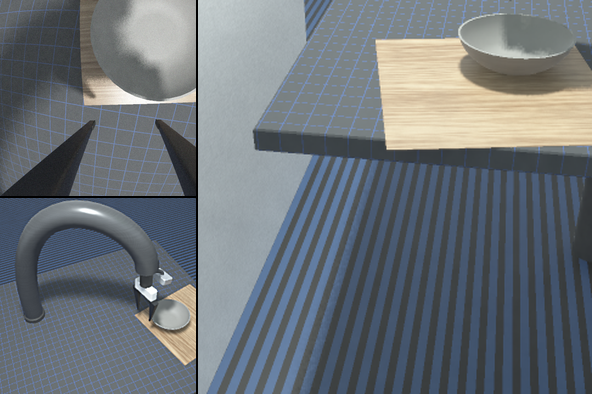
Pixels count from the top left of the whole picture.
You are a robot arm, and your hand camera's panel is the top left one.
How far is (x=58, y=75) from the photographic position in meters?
0.217

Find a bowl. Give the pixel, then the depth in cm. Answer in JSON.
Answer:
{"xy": [157, 45], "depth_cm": 17.9}

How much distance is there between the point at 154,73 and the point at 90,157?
0.553 ft

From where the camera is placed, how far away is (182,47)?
17.3 cm

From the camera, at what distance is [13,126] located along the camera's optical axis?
0.257 m

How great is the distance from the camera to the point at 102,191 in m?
0.264

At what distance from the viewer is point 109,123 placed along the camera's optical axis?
0.222 meters

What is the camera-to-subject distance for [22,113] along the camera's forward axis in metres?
0.245

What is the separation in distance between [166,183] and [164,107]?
0.524 ft

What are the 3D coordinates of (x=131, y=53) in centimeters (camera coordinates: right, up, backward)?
(4.2, 5.7, -18.7)

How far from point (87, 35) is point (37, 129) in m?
0.172

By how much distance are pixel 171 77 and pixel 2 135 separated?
32.4 centimetres

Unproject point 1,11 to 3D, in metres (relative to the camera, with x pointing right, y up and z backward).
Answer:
(-0.179, 0.149, -0.207)

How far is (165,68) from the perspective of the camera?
182mm

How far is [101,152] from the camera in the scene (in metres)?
0.238
